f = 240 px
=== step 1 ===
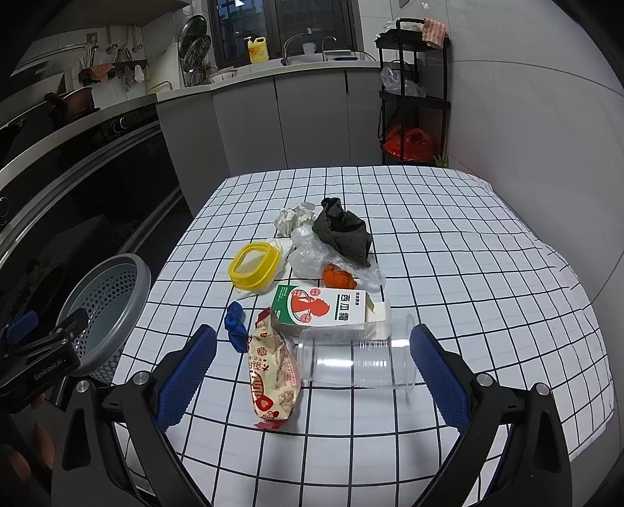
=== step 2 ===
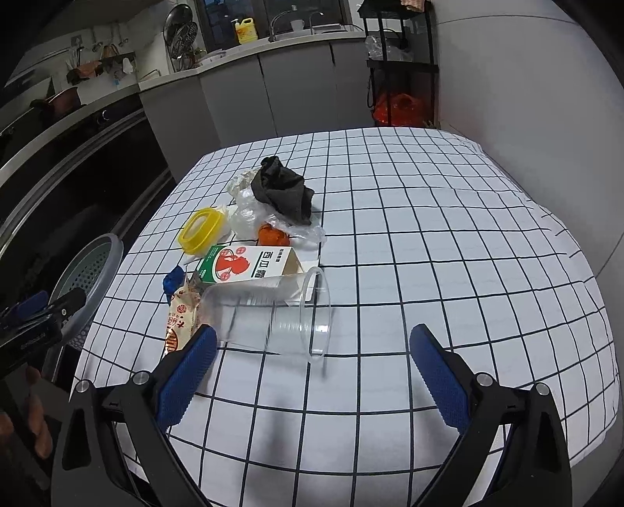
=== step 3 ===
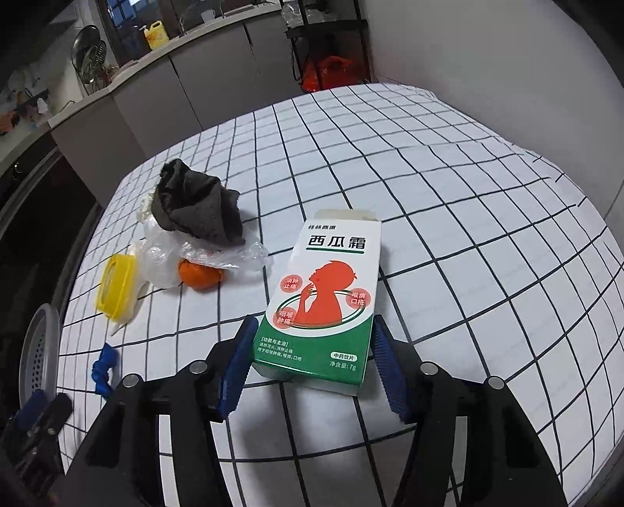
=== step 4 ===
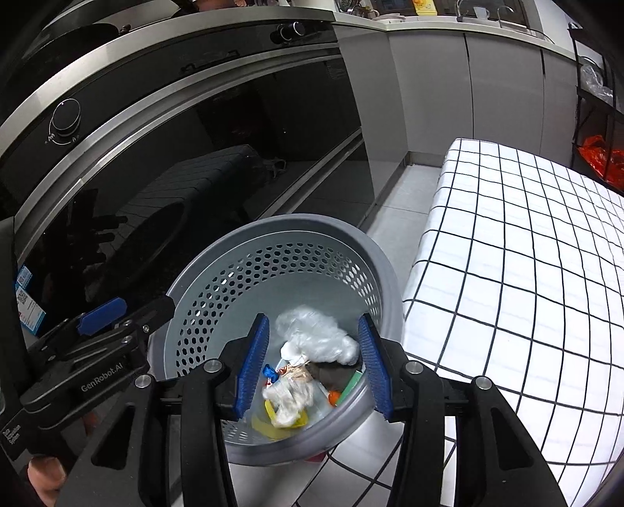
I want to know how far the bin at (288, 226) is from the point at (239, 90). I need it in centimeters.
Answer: 27.1 centimetres
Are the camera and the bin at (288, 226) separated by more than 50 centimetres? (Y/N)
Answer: N
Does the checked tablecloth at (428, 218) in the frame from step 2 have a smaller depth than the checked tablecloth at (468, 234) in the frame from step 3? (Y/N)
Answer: N
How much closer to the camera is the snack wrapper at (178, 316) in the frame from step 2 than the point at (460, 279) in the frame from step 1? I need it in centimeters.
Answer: 8.3 centimetres
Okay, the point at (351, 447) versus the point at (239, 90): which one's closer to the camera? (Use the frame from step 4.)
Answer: the point at (351, 447)
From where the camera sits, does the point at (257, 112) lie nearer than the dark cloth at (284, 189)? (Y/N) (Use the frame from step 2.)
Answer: N
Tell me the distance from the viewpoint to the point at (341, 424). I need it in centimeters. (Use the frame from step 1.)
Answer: 17.5 centimetres
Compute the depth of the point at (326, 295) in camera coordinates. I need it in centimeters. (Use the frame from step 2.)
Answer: 22.1 centimetres
